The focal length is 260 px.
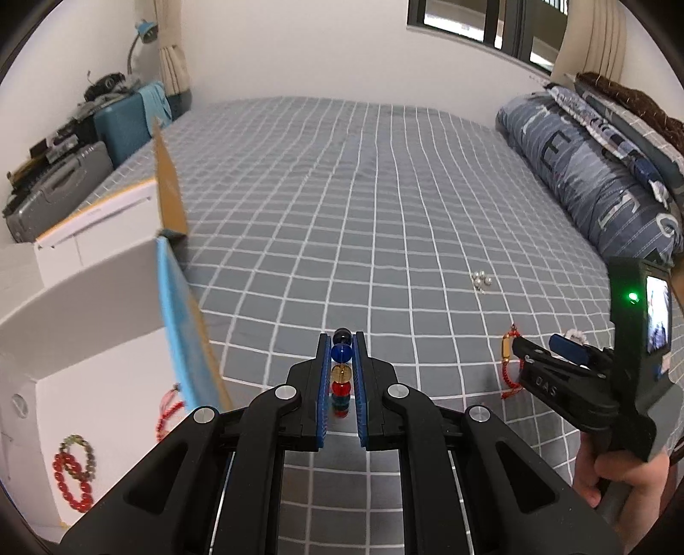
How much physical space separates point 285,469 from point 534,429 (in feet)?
0.866

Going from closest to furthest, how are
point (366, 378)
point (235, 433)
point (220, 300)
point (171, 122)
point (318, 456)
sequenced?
point (235, 433) → point (366, 378) → point (318, 456) → point (220, 300) → point (171, 122)

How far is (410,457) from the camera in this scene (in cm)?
5.3

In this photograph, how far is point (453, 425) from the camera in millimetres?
68

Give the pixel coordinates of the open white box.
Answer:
(85, 342)

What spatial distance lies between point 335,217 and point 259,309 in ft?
0.710

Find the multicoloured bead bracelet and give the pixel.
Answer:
[342, 371]

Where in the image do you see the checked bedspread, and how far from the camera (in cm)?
(342, 191), 49.8 cm

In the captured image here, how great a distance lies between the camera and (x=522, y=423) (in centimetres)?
20.3

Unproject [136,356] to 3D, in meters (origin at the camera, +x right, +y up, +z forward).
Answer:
(-0.232, -0.087, 0.223)

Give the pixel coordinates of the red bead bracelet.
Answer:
(70, 482)

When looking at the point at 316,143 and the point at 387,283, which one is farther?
the point at 316,143

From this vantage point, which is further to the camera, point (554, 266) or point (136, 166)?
point (136, 166)

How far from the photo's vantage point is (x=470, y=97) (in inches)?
31.84

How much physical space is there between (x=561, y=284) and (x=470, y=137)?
69.2cm

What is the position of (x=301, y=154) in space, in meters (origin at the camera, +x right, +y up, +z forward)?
(-0.101, 0.327, 0.623)

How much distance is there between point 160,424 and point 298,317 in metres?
0.192

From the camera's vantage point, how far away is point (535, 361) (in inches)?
5.67

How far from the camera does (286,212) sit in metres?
0.432

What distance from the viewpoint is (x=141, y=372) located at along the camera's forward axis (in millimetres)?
213

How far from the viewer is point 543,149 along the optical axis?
1.972 feet
